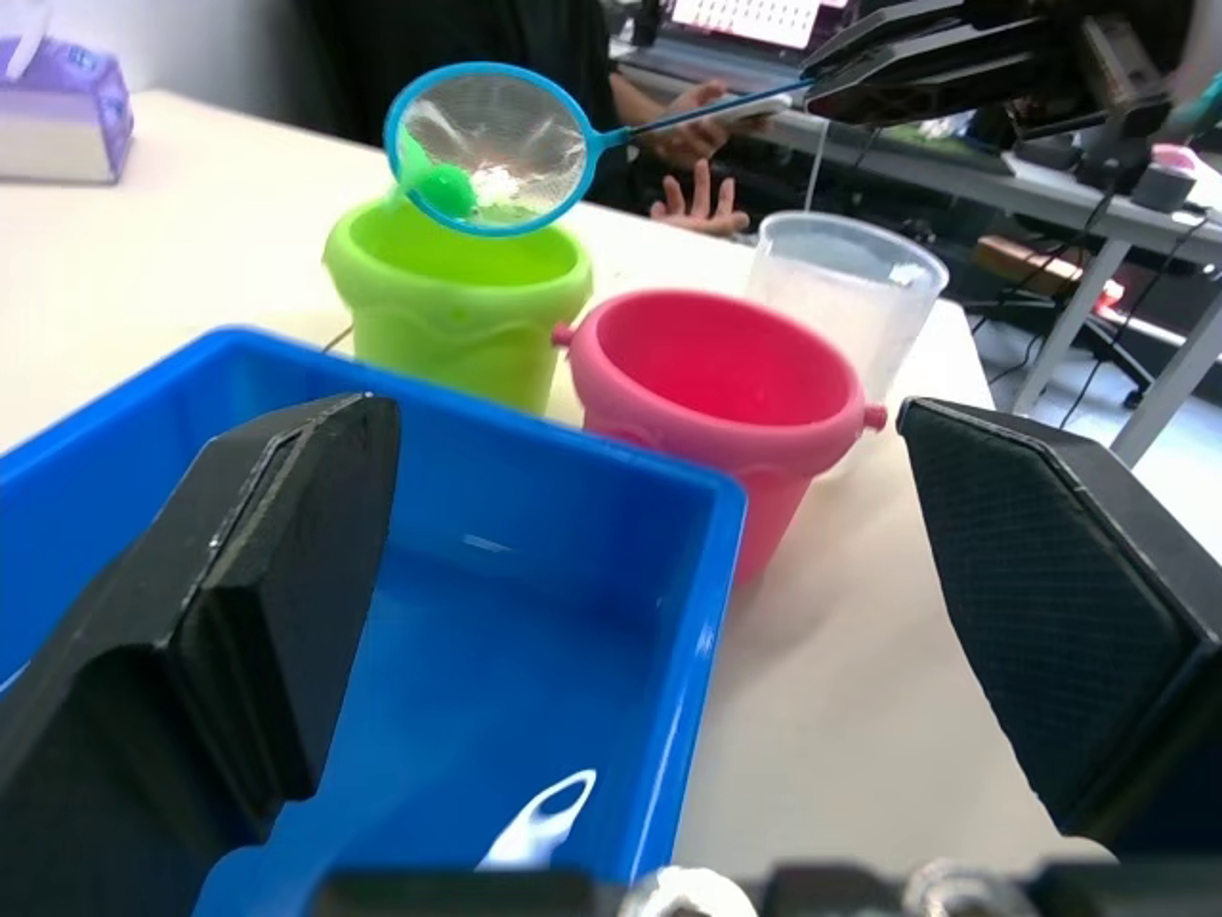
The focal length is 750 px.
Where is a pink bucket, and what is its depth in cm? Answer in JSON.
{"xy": [711, 381], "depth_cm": 34.0}
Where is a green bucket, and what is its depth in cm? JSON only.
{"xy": [455, 310], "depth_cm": 27.9}
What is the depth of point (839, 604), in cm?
32.4
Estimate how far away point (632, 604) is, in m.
0.269
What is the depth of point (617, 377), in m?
0.263
